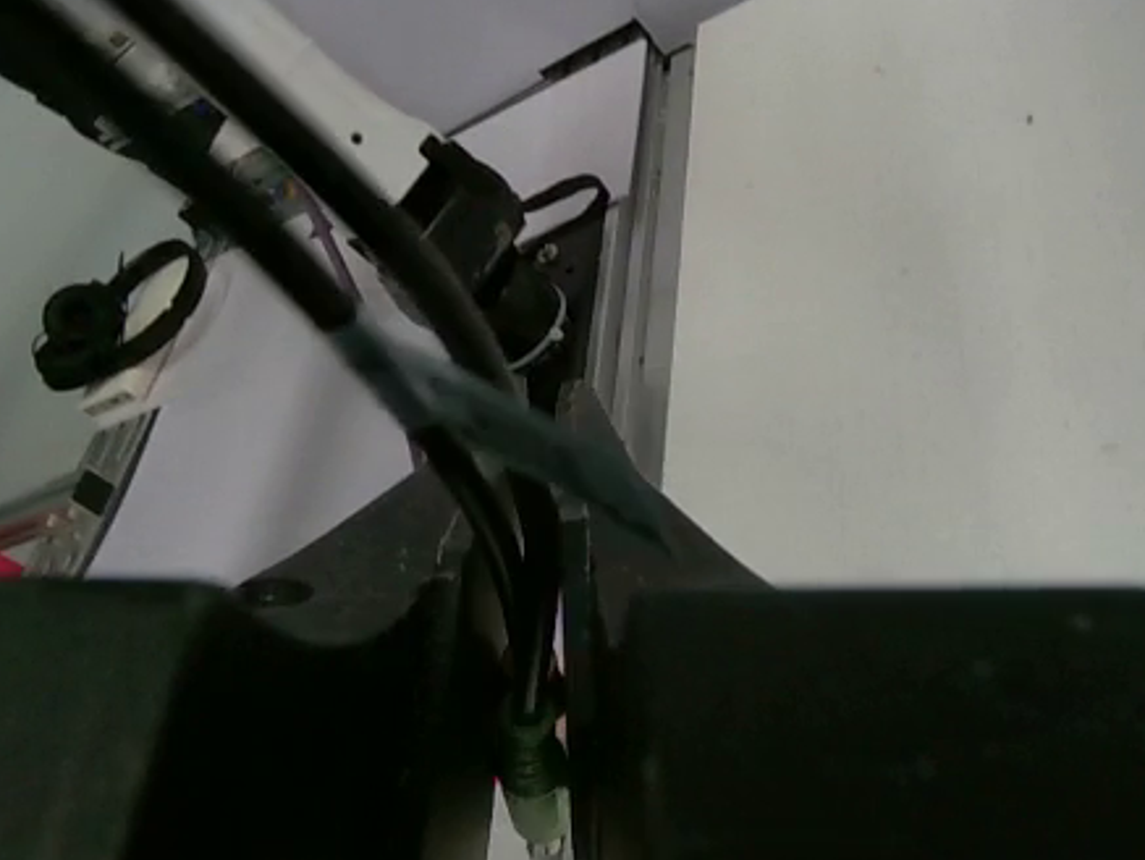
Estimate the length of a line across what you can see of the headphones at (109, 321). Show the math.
Real size ≈ 17.1 cm
Endpoints: (36, 355), (205, 277)
Apparent size = √((205 − 36)² + (355 − 277)²) = 186 px
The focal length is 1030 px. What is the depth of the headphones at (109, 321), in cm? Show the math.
Depth = focal length × real size / apparent size = 1030 × 17.1 / 186 = 94.7 cm
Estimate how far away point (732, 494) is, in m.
0.479
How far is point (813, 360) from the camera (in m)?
0.501
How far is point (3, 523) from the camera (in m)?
0.913
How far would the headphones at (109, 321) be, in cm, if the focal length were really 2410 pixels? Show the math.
Depth = focal length × real size / apparent size = 2410 × 17.1 / 186 = 221.6 cm
